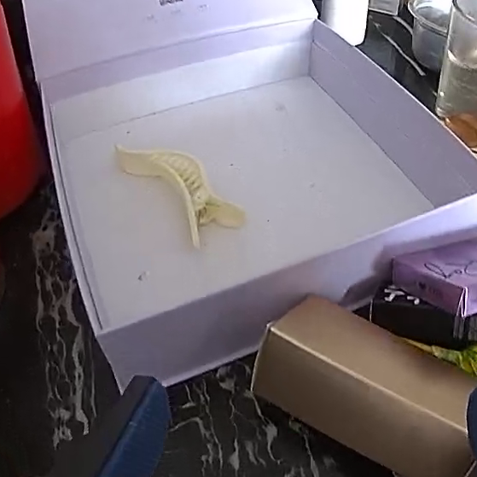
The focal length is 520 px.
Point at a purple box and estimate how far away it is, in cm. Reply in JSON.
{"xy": [474, 275], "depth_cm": 23.9}
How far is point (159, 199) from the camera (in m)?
0.324
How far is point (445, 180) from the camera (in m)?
0.318
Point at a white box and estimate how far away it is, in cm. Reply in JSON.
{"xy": [346, 175], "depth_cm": 35.0}
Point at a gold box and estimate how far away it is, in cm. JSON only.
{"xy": [331, 368], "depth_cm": 20.4}
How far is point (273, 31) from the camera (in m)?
0.384
